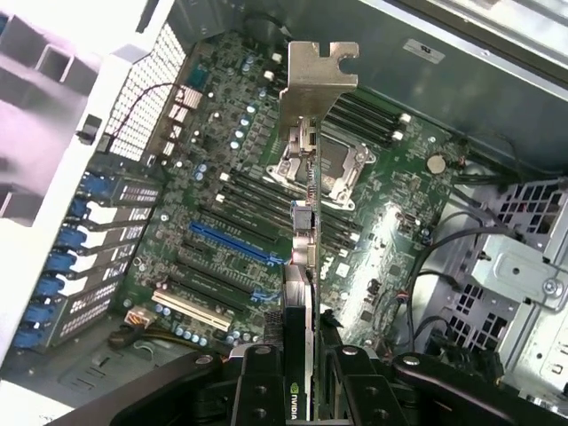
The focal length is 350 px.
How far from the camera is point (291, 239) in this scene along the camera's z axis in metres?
0.36

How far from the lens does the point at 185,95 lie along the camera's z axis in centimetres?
33.9

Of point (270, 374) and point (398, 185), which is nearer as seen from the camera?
point (270, 374)

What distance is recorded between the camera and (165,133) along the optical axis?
35.2 cm

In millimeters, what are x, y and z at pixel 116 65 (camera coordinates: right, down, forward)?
(-106, -97, 220)

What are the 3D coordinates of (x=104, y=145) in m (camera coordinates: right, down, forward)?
(-0.121, -0.048, 0.236)

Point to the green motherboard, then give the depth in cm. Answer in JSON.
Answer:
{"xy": [222, 204], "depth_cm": 37.1}

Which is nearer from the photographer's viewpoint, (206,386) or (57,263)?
(206,386)

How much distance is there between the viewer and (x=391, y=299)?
380mm

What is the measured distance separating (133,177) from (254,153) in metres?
0.13

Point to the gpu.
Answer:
(303,231)

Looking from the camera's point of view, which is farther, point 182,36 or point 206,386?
point 182,36

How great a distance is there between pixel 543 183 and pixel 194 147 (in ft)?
1.17

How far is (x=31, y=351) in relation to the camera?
10.38 inches

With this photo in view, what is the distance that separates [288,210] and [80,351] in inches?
9.00

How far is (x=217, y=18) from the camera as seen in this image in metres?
0.30

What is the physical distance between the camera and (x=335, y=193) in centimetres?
37.2

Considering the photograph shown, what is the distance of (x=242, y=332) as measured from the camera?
0.38 m

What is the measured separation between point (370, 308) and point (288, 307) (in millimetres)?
273
